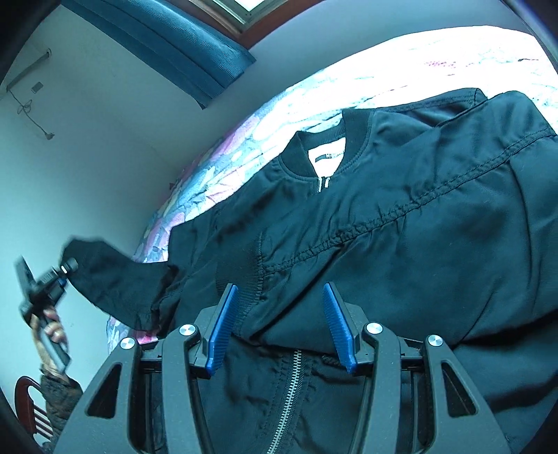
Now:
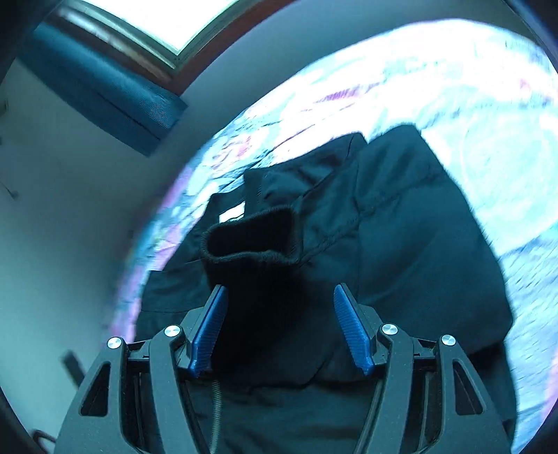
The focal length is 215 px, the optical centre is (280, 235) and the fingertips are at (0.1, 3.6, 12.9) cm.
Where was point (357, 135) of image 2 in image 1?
[478, 90]
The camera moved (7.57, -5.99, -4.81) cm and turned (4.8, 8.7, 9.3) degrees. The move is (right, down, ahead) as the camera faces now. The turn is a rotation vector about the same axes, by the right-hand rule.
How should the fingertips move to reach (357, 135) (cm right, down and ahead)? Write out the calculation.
Same point in image 1: (478, 90)
Lens distortion: too large to triangulate
Depth ≈ 19.5 cm
Right of the camera ≈ 8.1 cm
Down from the camera ≈ -10.3 cm
From the fingertips = (right, down, depth) - fingertips = (8.1, -10.3, 19.5) - (0.1, 3.6, 12.9) = (8.0, -13.9, 6.6) cm
Would the fingertips close on that exact spot? no
